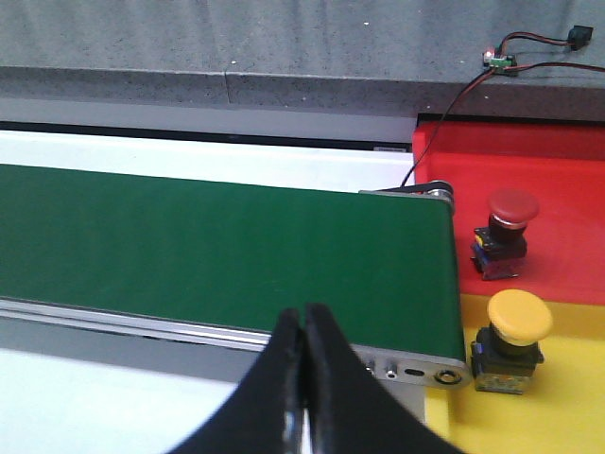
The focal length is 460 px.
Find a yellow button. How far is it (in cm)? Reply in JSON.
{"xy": [522, 319], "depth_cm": 28.8}
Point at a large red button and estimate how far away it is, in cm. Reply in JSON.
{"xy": [513, 205], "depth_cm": 36.6}
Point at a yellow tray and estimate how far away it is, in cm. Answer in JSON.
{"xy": [558, 416], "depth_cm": 31.7}
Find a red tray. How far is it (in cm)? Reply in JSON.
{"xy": [553, 161], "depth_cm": 53.0}
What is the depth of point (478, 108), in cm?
50.3
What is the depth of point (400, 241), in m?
0.354
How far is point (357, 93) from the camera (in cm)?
51.6
